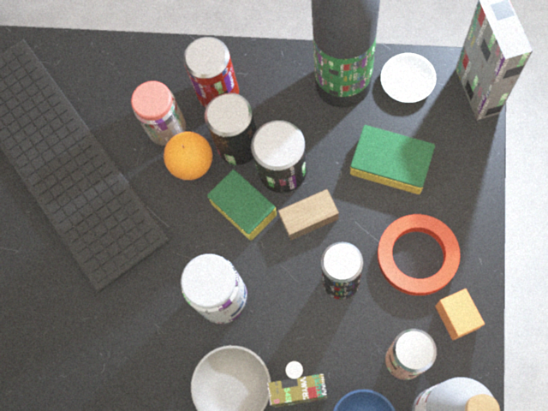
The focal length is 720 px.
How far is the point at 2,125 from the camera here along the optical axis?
1148 millimetres

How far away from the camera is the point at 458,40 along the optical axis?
6.385 feet

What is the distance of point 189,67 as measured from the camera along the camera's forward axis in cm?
103.4

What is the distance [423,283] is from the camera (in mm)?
1015

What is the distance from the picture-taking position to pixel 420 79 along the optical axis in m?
1.129

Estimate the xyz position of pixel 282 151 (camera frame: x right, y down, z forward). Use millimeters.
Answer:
(12, -74, 997)

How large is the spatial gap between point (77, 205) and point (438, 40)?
3.983 feet

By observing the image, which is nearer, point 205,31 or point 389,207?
point 389,207

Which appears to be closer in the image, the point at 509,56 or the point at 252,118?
the point at 509,56

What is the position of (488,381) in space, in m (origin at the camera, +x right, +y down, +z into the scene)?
(0.294, 0.241, 0.992)

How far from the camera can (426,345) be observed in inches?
34.73

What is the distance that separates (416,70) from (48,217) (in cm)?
61.1

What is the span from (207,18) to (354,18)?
1200 mm

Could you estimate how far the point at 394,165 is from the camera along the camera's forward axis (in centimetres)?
105.8

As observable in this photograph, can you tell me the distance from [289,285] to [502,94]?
41.0 centimetres

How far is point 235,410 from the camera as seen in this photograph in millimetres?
1002
